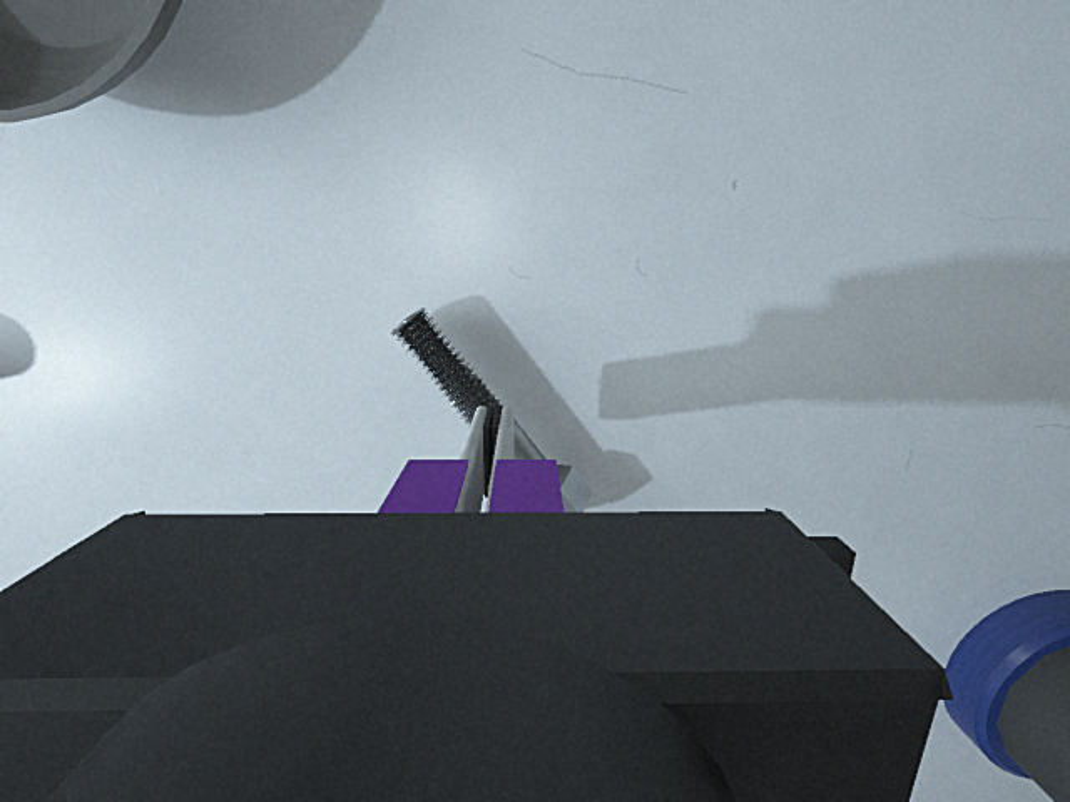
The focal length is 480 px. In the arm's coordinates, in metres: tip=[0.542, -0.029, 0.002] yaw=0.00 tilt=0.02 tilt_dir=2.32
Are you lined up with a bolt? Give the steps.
Bolt: at (475, 395)
Spot straight below the gripper: (498, 423)
Error right in the image ≈ -0.008 m
Error up in the image ≈ 0.011 m
Image right, in the arm's axes = (cos(yaw), sin(yaw)) = (cos(0.00), sin(0.00)) = (1.000, 0.000)
Image up, in the arm's axes = (-sin(yaw), cos(yaw)) = (0.000, 1.000)
Move = error right · image right + error up · image up = -0.008 · (1.000, 0.000) + 0.011 · (0.000, 1.000) = (-0.008, 0.011) m
Goal = tip + move = (0.542, -0.029) + (-0.008, 0.011) = (0.534, -0.018) m
Length of the move = √((-0.008)² + 0.011²) = 0.014 m
Lined up (within 0.02 m)? 0.014 < 0.02, so yes
